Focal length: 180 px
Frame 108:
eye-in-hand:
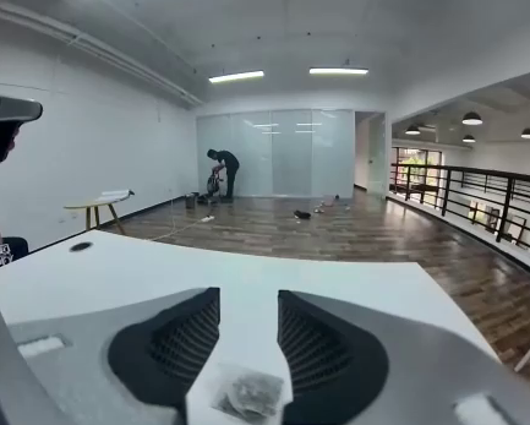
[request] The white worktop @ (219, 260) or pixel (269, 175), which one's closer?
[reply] the white worktop @ (219, 260)
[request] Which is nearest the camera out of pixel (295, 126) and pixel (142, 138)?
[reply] pixel (142, 138)
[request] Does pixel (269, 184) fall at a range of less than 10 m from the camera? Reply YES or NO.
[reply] YES
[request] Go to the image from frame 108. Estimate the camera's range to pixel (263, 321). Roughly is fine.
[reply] 0.2 m
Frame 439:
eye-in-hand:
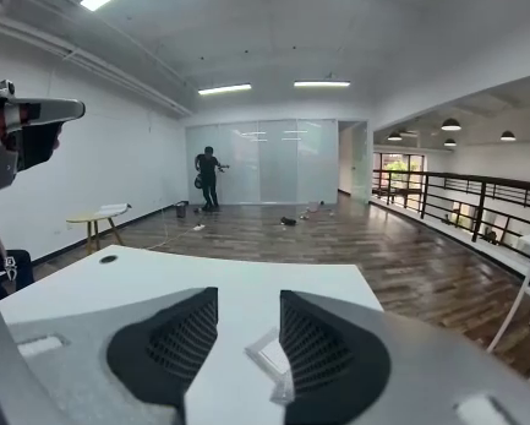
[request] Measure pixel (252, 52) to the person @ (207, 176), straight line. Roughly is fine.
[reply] 2.9 m
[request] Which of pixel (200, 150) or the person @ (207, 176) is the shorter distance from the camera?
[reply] the person @ (207, 176)
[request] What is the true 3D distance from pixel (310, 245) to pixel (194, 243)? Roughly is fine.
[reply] 1.5 m
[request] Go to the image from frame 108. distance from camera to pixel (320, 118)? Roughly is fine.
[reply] 4.1 m
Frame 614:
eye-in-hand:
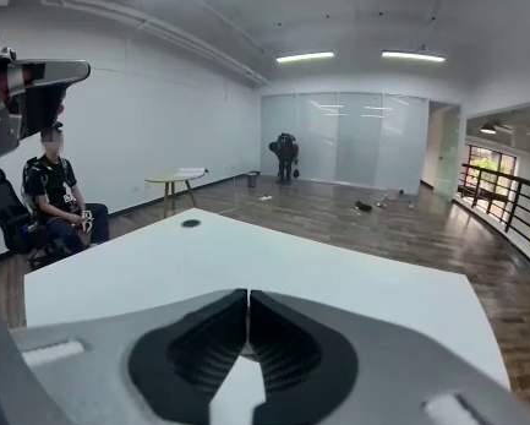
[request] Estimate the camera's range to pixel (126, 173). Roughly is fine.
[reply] 2.2 m
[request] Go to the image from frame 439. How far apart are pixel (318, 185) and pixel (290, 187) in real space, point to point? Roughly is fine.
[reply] 0.7 m
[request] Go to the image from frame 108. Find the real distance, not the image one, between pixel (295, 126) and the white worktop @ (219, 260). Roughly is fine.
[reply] 4.5 m
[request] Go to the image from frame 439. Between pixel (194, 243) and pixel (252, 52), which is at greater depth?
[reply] pixel (252, 52)
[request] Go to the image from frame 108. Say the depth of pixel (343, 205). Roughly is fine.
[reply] 3.8 m
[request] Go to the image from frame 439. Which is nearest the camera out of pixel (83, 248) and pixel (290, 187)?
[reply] pixel (83, 248)
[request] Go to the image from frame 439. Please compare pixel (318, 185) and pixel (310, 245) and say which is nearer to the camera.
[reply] pixel (310, 245)
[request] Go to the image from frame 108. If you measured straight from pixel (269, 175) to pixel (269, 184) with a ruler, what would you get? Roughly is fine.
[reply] 0.2 m
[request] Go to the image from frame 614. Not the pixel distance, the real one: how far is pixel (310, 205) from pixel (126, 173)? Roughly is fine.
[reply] 2.8 m
